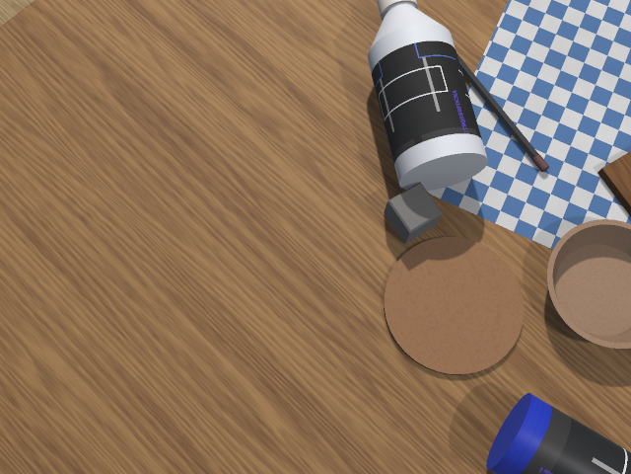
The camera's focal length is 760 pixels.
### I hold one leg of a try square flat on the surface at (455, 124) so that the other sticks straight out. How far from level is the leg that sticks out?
74 degrees

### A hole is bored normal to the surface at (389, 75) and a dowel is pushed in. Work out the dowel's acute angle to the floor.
39 degrees

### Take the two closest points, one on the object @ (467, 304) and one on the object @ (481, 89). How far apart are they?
8 cm

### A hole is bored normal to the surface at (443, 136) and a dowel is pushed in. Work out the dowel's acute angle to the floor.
85 degrees

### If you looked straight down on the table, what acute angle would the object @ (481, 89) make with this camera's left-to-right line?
56 degrees

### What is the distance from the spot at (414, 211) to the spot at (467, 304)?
8 cm

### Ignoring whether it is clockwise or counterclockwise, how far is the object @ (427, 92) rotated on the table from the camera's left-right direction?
78 degrees

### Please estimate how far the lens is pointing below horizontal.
72 degrees

